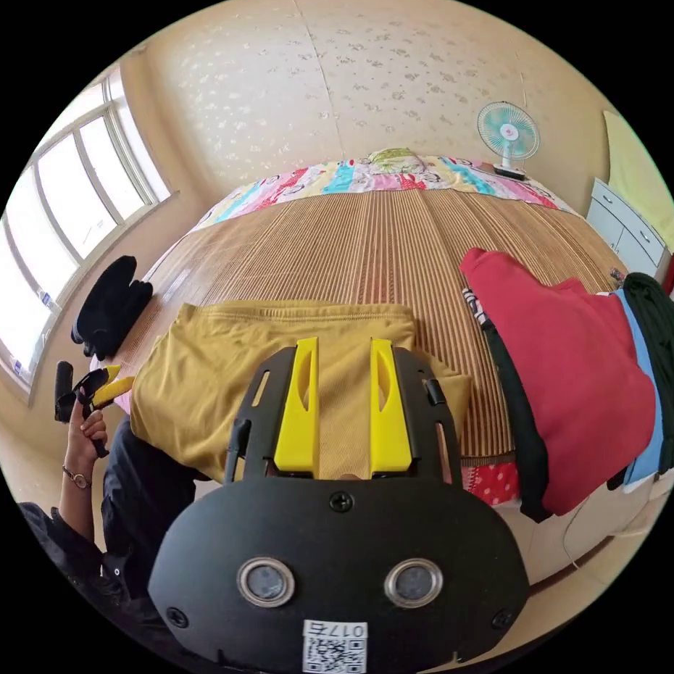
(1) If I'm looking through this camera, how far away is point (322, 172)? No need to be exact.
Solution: 0.97 m
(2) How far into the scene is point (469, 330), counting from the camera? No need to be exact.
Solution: 0.24 m
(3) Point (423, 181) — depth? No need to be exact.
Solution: 0.65 m
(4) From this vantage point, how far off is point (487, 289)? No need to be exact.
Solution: 0.21 m
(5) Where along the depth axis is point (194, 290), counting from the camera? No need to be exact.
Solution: 0.48 m
